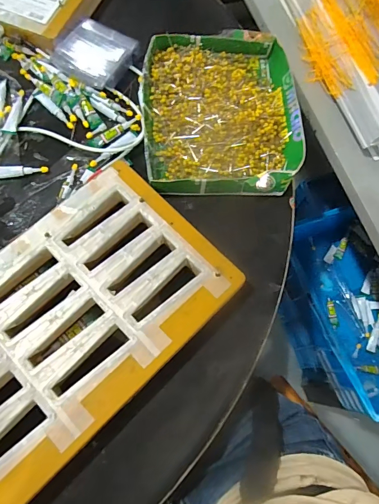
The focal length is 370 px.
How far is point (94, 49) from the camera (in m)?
0.551
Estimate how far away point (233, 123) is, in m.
0.520
